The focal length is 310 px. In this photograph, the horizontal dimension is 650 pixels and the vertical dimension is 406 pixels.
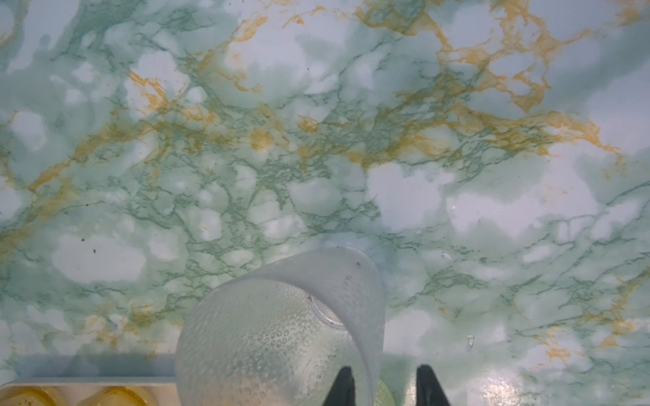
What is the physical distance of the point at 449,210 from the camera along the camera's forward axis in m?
0.178

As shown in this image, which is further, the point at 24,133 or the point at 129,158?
the point at 24,133

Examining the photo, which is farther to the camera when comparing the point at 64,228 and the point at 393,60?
the point at 64,228

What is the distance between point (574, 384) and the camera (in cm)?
16.0

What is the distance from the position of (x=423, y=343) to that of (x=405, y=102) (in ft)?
0.479

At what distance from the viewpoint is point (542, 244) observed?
0.161 metres

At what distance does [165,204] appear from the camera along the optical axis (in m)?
0.248

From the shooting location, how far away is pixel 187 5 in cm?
22.8

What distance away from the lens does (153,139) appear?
24.7cm

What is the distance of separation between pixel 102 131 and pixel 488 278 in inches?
11.42

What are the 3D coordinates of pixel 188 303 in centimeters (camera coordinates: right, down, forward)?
(-9.7, 7.0, 25.0)

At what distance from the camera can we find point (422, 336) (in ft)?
0.625

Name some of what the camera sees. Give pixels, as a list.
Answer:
- frosted glass [262, 358]

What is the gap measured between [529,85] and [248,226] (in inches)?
7.79

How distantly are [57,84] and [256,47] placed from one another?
161 millimetres

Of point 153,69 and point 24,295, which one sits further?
point 24,295

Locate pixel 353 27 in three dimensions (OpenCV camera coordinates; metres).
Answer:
(0.019, -0.102, 0.190)

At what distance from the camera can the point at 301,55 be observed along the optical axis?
0.204 metres
